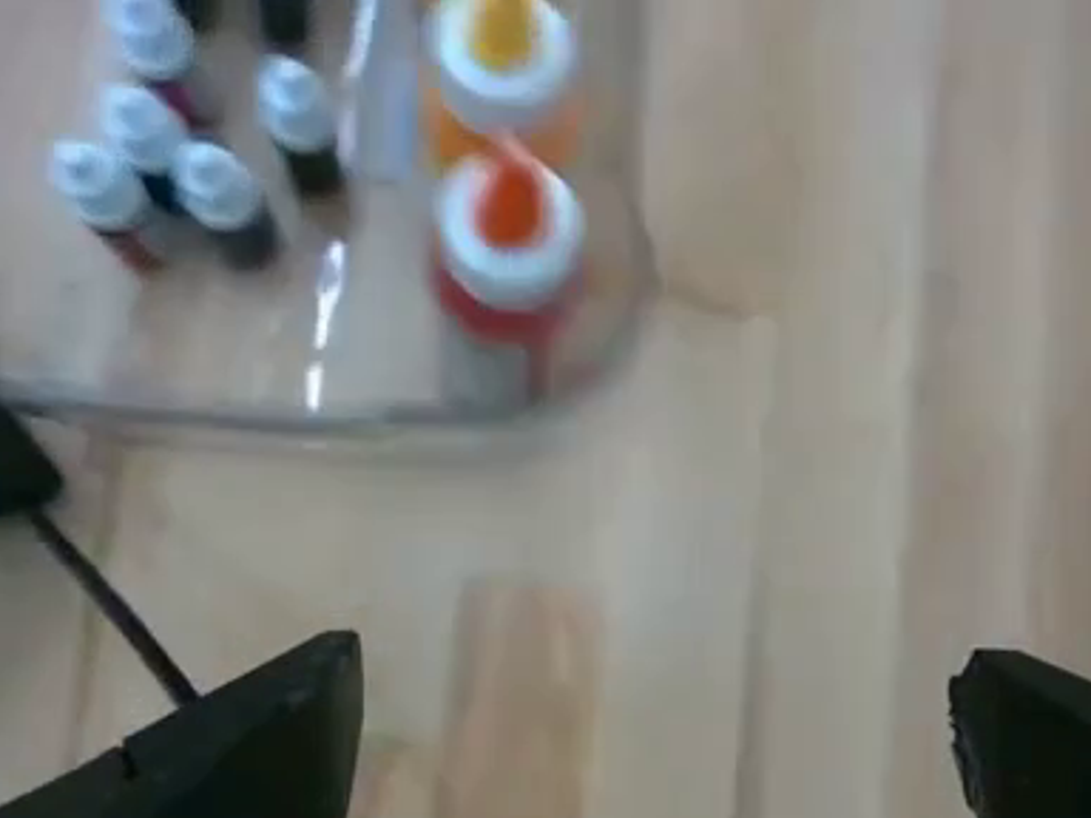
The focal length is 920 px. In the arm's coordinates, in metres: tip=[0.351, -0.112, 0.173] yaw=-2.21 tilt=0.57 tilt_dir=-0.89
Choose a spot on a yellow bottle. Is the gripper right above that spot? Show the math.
Yellow bottle: pixel (498, 92)
Where the gripper would land: (532, 696)
Offset right in the image ≈ -0.019 m
Offset up in the image ≈ 0.114 m
Image right, in the arm's axes = (cos(yaw), sin(yaw)) = (cos(-2.21), sin(-2.21)) = (-0.597, -0.803)
Image up, in the arm's axes = (-sin(yaw), cos(yaw)) = (0.803, -0.597)
Move = offset right * image right + offset up * image up = -0.019 * (-0.597, -0.803) + 0.114 * (0.803, -0.597) = (0.103, -0.053) m
Target = tip + move = (0.351, -0.112) + (0.103, -0.053) = (0.454, -0.165) m
Length of the move = sqrt(0.103^2 + (-0.053)^2) = 0.116 m
Lined up (within 0.02 m)? 0.116 >= 0.02, so no
